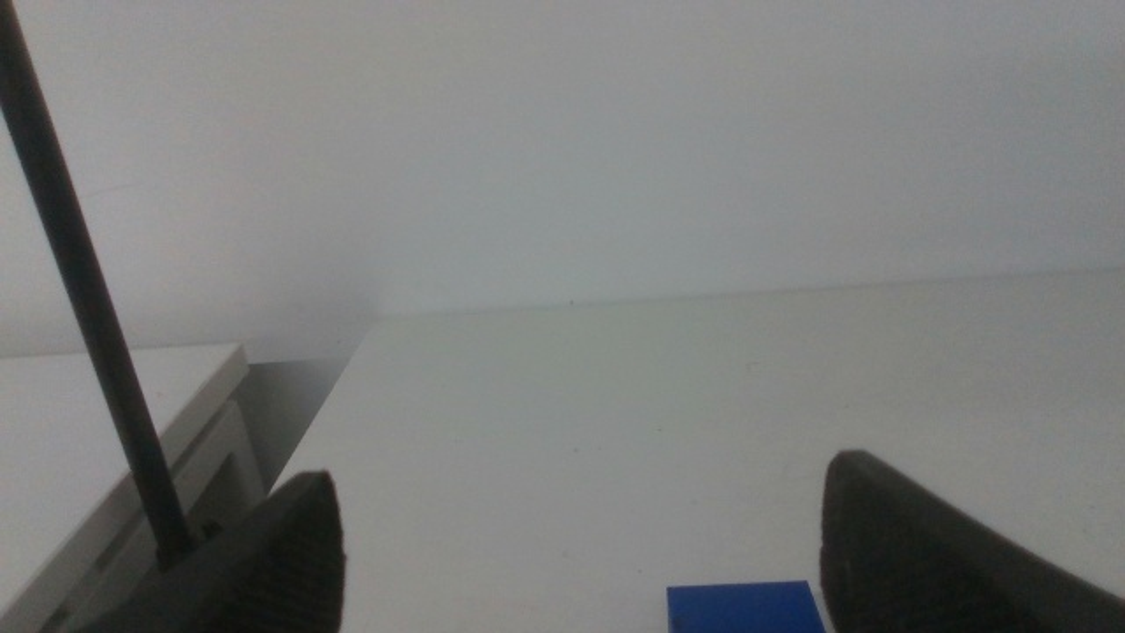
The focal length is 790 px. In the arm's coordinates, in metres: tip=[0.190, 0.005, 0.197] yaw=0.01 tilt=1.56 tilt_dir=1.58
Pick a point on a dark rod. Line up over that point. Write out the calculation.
Dark rod: pixel (21, 95)
Where the gripper would land: below the image
Error right in the image ≈ -0.241 m
Error up in the image ≈ 0.272 m
Image right, in the arm's axes = (cos(yaw), sin(yaw)) = (cos(0.01), sin(0.01)) = (1.000, 0.010)
Image up, in the arm's axes = (-sin(yaw), cos(yaw)) = (-0.010, 1.000)
Move = error right × image right + error up × image up = -0.241 × (1.000, 0.010) + 0.272 × (-0.010, 1.000) = (-0.244, 0.270) m
Goal = tip + move = (0.190, 0.005) + (-0.244, 0.270) = (-0.054, 0.275) m
Distance to move = √((-0.244)² + 0.270²) = 0.364 m
Lined up before moving (within 0.02 m)? 0.364 ≥ 0.02, so no
